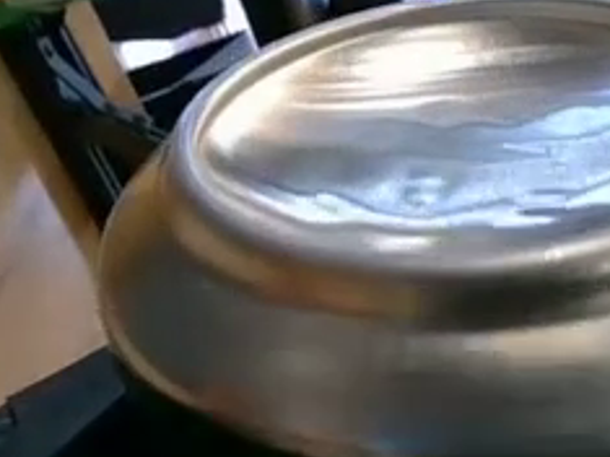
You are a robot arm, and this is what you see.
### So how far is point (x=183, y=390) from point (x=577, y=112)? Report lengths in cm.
4.1cm

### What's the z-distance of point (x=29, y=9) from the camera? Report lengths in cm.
46.2cm

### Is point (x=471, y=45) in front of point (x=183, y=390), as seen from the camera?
no

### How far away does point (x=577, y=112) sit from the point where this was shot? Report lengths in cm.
7.3cm

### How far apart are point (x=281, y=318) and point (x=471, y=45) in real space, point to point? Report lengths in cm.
3.9cm

